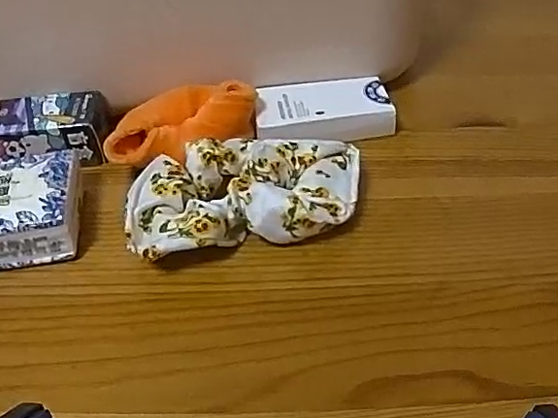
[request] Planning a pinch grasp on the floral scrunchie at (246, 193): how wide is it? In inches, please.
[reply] 1.5 inches.
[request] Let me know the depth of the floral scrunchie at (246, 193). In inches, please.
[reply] 10.0 inches.
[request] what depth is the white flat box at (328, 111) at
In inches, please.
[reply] 11.8 inches.
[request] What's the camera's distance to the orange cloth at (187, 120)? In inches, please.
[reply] 11.5 inches.
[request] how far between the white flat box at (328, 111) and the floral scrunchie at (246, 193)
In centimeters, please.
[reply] 6.8 centimeters.
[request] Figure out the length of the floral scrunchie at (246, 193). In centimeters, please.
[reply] 8.7 centimeters.
